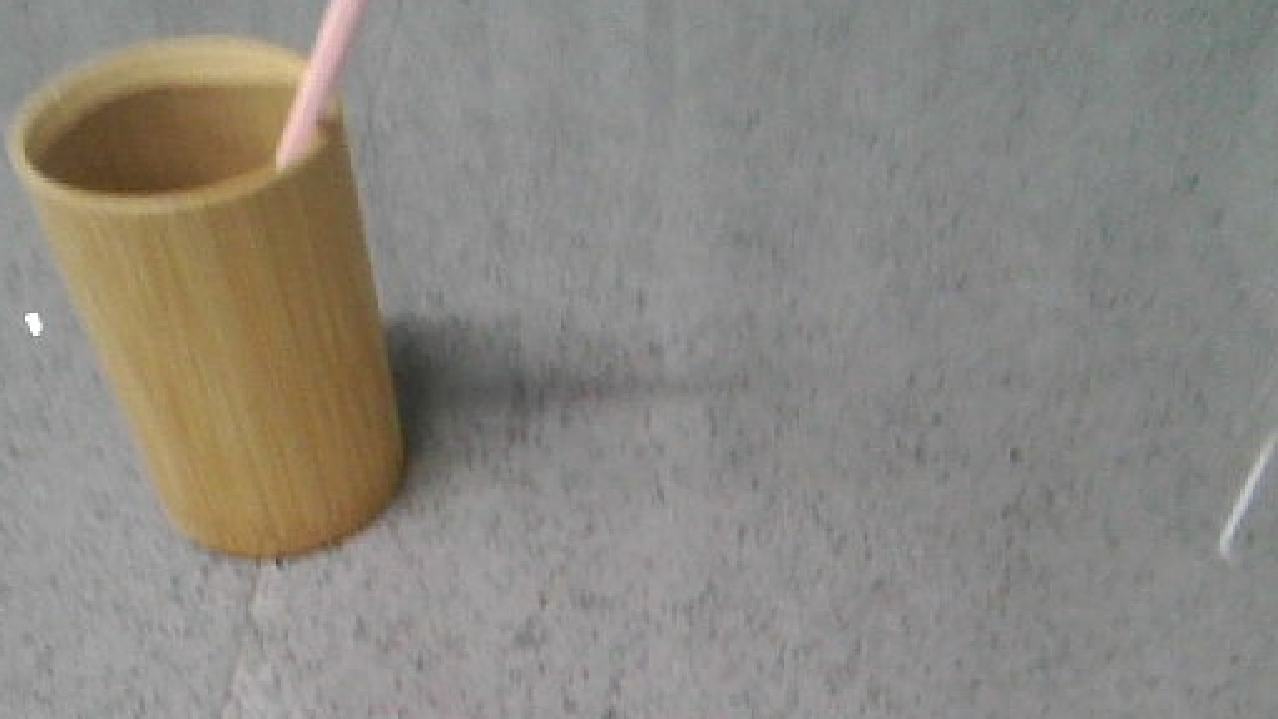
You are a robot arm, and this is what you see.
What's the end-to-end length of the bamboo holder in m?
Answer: 0.146
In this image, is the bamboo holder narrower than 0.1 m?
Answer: yes
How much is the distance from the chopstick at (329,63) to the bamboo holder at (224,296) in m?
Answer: 0.061
